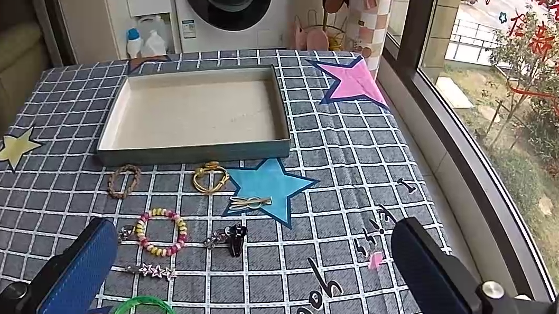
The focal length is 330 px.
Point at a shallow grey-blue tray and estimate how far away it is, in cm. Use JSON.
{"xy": [193, 152], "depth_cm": 47.3}
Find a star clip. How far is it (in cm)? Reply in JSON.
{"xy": [154, 270], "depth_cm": 34.3}
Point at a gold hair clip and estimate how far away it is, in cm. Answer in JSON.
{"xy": [249, 203], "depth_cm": 42.4}
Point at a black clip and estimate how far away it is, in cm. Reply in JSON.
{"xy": [234, 238], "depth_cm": 37.6}
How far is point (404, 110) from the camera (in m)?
1.336
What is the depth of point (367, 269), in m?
0.343
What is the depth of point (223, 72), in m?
0.638
